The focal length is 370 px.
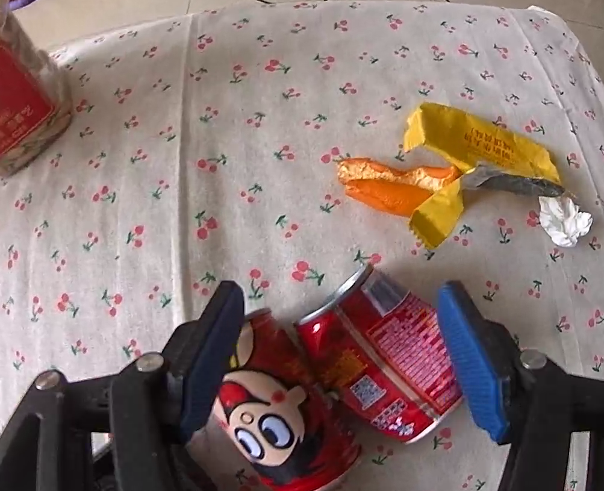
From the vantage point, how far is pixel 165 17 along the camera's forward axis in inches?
26.90

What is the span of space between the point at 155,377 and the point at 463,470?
0.18 m

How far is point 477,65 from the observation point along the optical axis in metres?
0.24

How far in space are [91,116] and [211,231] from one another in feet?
0.45

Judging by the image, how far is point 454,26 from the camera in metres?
0.25

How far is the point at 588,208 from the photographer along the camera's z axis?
20.9cm

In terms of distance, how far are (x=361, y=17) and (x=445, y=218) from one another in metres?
0.20

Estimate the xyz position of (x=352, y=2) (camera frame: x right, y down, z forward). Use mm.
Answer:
(39, -202, 261)

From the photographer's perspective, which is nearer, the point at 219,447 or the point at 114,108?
the point at 219,447

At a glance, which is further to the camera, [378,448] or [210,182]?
[210,182]

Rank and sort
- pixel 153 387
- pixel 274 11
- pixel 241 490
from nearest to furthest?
pixel 153 387
pixel 241 490
pixel 274 11

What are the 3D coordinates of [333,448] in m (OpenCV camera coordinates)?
(0.011, 0.087, 0.142)

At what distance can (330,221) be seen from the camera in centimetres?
21.4

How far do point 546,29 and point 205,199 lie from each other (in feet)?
1.16

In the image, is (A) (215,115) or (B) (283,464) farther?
(A) (215,115)

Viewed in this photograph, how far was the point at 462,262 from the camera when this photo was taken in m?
0.20

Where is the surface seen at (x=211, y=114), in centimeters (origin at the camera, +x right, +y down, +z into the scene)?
(-6.2, -8.5, 23.1)

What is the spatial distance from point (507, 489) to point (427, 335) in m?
0.13

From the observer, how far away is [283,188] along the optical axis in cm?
21.9

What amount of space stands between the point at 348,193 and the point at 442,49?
155 millimetres

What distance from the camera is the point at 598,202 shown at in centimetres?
21.0

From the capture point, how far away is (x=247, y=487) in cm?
17.1

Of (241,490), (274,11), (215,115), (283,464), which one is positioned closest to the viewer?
(283,464)
